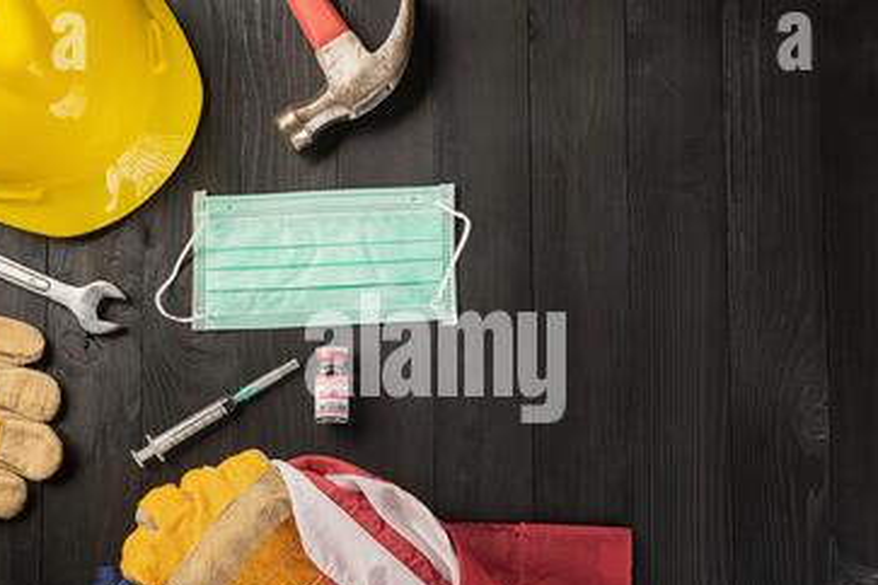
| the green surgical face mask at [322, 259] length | 19cm |
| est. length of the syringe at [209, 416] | 13cm |
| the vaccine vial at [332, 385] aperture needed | 2cm |
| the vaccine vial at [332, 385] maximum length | 5cm |
